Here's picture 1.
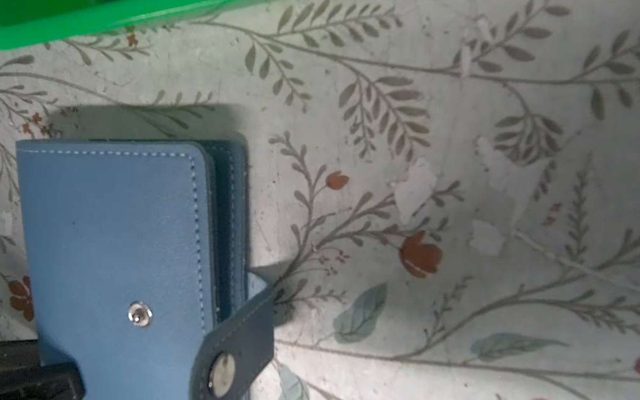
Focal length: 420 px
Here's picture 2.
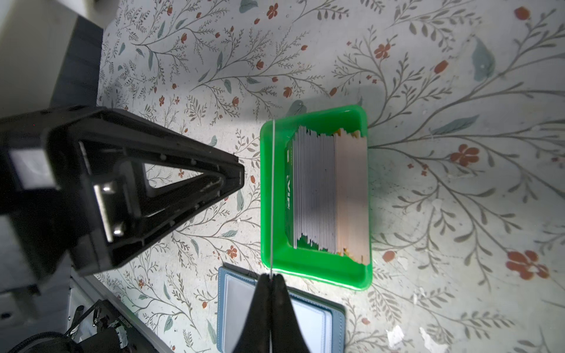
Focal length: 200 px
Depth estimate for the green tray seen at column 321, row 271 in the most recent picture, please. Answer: 16.4 cm
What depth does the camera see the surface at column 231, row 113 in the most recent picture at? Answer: 27.0 cm
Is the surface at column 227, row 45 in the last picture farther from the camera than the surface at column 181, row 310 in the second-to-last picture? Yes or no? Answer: Yes
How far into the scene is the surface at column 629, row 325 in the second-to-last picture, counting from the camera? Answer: 12.4 cm
